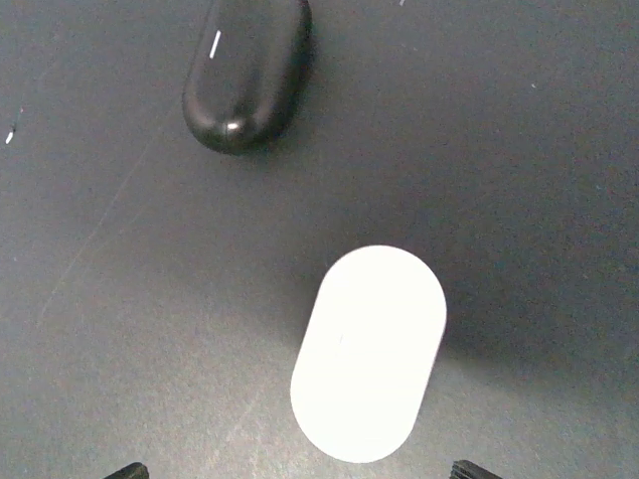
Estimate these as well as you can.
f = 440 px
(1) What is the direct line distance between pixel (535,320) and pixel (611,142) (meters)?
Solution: about 0.061 meters
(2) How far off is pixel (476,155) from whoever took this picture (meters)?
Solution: about 0.151 meters
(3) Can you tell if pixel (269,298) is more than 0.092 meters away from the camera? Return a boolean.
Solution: true
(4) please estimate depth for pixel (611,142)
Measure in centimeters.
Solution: about 14.2 centimeters
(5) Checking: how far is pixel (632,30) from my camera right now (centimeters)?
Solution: about 14.4 centimeters
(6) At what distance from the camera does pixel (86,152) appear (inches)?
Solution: about 7.3 inches
